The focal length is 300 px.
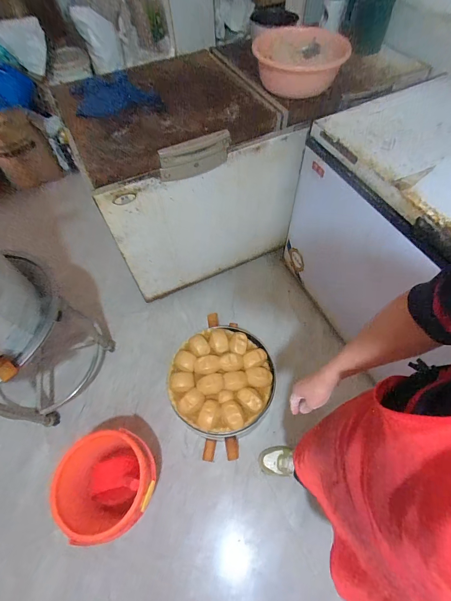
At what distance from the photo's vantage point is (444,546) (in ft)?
0.777

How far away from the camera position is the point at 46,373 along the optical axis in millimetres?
1406

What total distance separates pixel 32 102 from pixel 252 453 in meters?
2.491

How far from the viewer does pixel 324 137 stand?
99.6cm

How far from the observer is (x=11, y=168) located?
1884 mm

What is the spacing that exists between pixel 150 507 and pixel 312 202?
1.393 m

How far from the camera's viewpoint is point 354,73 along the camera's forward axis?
3.514 ft

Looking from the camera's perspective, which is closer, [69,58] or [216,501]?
[216,501]

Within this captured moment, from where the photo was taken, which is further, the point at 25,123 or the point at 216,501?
the point at 25,123

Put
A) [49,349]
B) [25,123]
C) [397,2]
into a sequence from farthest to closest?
[25,123] > [49,349] > [397,2]

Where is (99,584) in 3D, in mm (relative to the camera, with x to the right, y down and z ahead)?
(-448, 1009, 1060)

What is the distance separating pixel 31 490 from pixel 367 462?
152.2 centimetres

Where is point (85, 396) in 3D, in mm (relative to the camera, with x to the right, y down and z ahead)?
(-648, 442, 1383)

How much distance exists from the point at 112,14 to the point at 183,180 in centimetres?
173.6

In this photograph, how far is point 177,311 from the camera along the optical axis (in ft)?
5.603

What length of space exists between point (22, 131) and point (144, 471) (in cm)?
207.5

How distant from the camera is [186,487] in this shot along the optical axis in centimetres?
120.1

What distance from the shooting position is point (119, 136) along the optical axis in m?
0.961

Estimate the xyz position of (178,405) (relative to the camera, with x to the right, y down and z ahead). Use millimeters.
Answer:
(-178, 399, 1135)

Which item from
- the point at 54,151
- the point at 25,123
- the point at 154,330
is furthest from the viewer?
the point at 54,151

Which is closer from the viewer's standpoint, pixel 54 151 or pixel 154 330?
pixel 154 330

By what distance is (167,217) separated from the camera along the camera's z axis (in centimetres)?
120.2

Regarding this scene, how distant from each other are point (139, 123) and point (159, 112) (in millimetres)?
93
